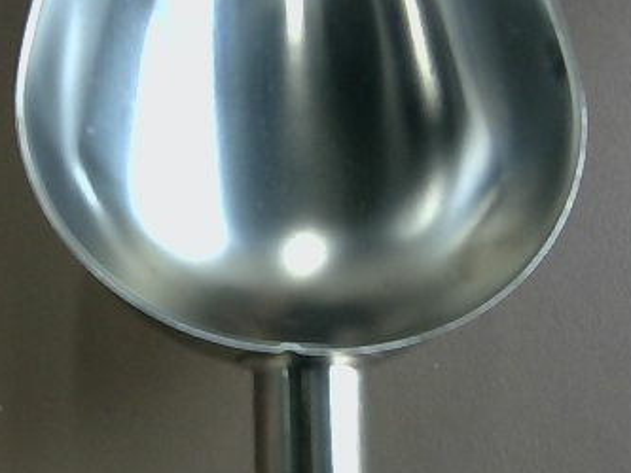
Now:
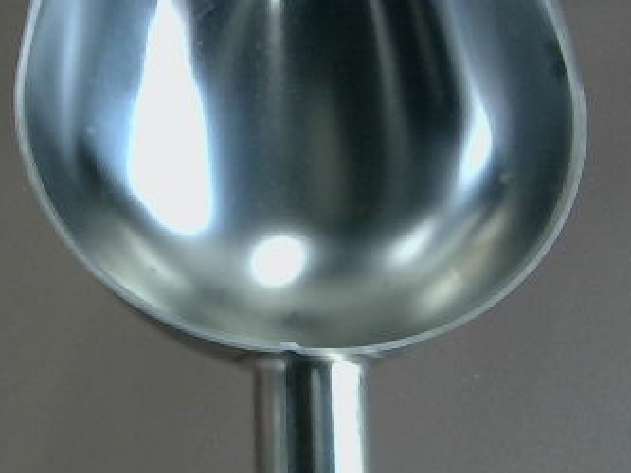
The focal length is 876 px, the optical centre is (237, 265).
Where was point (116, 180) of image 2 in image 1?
moved
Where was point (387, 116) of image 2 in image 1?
moved
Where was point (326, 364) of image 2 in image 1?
moved
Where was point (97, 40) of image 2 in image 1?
moved
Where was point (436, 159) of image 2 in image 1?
moved
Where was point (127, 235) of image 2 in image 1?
moved
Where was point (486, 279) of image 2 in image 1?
moved
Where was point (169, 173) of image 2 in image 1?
moved
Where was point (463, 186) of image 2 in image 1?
moved
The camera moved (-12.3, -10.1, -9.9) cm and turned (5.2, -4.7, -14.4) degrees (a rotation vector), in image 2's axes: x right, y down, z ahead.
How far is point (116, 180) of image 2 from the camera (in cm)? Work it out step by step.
Same point in image 1: it moved, so can't triangulate
Estimated depth ≈ 14.5 cm
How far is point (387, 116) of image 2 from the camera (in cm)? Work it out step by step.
Same point in image 1: it moved, so can't triangulate
Estimated depth ≈ 15.2 cm
